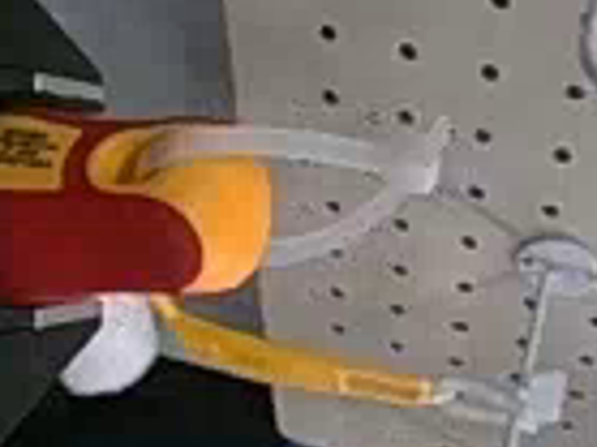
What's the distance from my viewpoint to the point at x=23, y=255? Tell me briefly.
It's roughly 5.3in from the lens.
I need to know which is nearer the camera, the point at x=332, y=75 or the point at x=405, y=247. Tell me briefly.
It looks like the point at x=332, y=75 is nearer.
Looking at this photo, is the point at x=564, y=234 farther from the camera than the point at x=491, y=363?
No
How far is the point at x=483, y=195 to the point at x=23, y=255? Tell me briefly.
I'd say 9.4in.
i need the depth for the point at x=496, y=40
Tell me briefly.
Estimated at 11.6in.
